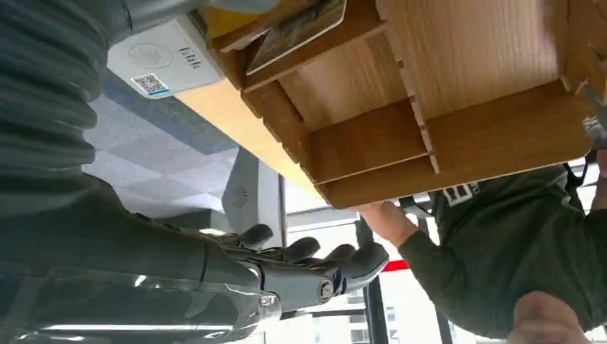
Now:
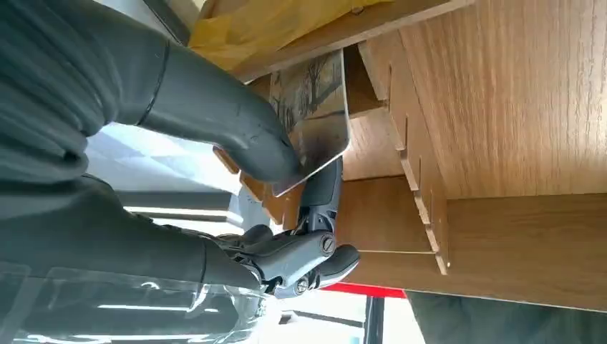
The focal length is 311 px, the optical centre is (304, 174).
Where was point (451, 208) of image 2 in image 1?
[433, 125]
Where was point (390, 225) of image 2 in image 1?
[389, 144]
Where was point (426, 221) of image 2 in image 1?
[421, 123]
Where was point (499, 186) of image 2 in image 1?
[466, 98]
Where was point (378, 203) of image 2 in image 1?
[376, 131]
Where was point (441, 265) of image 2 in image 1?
[434, 164]
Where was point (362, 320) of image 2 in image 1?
[363, 307]
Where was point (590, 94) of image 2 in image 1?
[516, 5]
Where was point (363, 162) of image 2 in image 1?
[358, 100]
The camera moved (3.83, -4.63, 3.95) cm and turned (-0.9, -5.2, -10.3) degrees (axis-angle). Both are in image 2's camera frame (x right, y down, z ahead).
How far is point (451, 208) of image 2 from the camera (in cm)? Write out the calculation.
Same point in image 1: (433, 125)
Lens distortion: small
With the camera's turn undone = (433, 125) rotated by (0.9, 5.2, 10.3) degrees = (475, 145)
Disparity in y = 145 - 208 = -63 px
Pixels from centre = 145 - 174 = -29 px
Depth = (focal length × move down - pixels from centre × move ahead) / disparity = (311 × (-4.63) - (-29) × 3.95) / (-63) = (-1439.93 - (-114.55)) / (-63) = -1325.38 / (-63) = 21.0 cm
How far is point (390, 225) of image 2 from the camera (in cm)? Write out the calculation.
Same point in image 1: (389, 144)
Lens distortion: small
With the camera's turn undone = (389, 144) rotated by (0.9, 5.2, 10.3) degrees = (425, 157)
Disparity in y = 157 - 225 = -68 px
Pixels from centre = 157 - 174 = -17 px
Depth = (focal length × move down - pixels from centre × move ahead) / disparity = (311 × (-4.63) - (-17) × 3.95) / (-68) = (-1439.93 - (-67.15)) / (-68) = -1372.78 / (-68) = 20.2 cm
